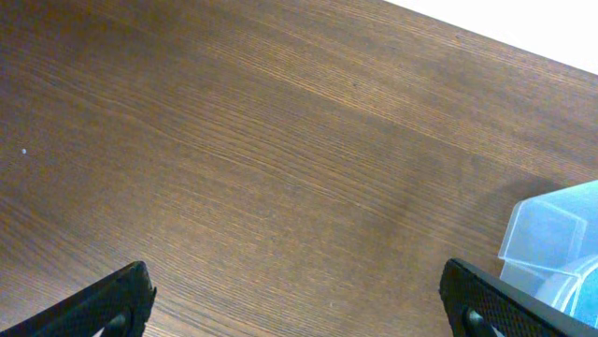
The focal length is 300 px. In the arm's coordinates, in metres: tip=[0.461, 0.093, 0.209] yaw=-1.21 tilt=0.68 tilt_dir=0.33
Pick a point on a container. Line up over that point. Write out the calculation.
Container: at (548, 248)
Spot straight below the gripper: (293, 251)
Offset right in the picture ≈ 0.260 m
Offset up in the picture ≈ 0.004 m
Picture right, in the arm's axes = (cos(yaw), sin(yaw)) = (cos(-1.21), sin(-1.21)) = (0.353, -0.936)
Picture up, in the arm's axes = (-sin(yaw), cos(yaw)) = (0.936, 0.353)
Move = offset right × picture right + offset up × picture up = 0.260 × (0.353, -0.936) + 0.004 × (0.936, 0.353) = (0.096, -0.242) m
Goal = tip + move = (0.461, 0.093) + (0.096, -0.242) = (0.557, -0.149) m
Distance to move = √(0.096² + (-0.242)²) = 0.260 m
Lined up already (within 0.02 m)? 0.260 ≥ 0.02, so no
